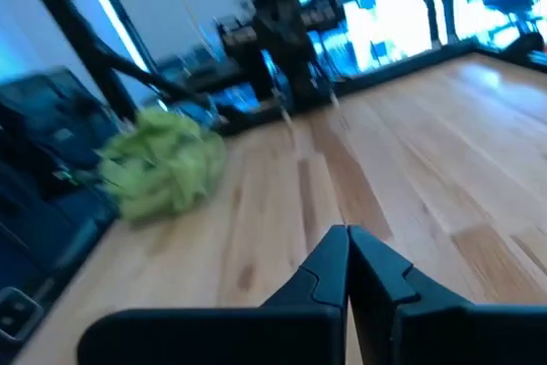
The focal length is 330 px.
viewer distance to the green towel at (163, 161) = 47.5cm
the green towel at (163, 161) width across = 17.8cm
